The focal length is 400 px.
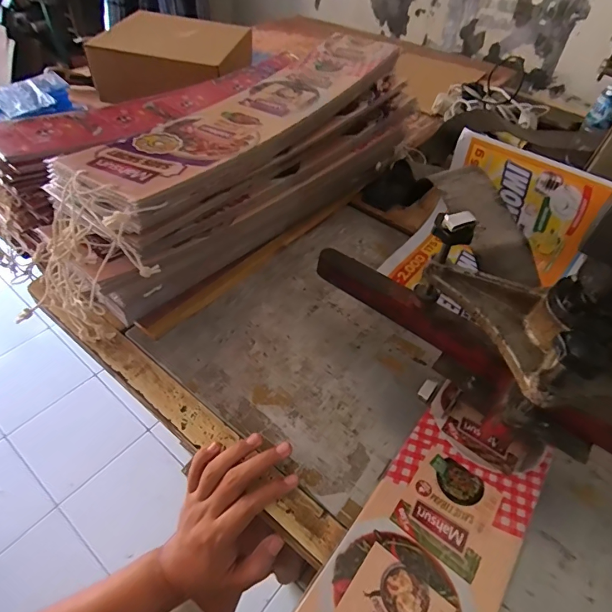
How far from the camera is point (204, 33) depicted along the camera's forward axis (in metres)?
0.868

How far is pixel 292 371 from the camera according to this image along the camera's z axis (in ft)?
1.487

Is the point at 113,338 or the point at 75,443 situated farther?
the point at 75,443

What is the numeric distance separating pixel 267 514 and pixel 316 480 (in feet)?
0.171

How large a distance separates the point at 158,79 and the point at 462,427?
83.0 cm

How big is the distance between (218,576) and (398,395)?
9.55 inches

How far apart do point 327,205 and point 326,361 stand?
288 millimetres

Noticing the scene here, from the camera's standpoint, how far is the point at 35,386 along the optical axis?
70.01 inches

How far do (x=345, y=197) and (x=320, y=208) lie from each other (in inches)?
2.51

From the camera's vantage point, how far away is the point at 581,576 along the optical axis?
343 mm

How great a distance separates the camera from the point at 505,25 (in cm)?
140.8

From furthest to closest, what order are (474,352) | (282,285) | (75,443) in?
1. (75,443)
2. (282,285)
3. (474,352)

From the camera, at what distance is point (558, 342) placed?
0.887 ft

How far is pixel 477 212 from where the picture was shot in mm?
436

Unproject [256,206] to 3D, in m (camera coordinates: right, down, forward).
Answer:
(-0.065, -0.131, 0.533)

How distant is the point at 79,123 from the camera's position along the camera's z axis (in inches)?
22.03

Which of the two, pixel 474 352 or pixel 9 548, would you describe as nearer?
pixel 474 352

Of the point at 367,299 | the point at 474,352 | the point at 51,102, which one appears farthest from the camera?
the point at 51,102

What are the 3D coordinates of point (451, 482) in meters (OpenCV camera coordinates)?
(0.138, 0.167, 0.383)

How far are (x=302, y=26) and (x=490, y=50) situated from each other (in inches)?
27.87

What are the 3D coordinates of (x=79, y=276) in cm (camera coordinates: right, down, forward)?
(-23.5, -3.1, 42.0)

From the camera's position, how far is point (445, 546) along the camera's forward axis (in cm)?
34.7
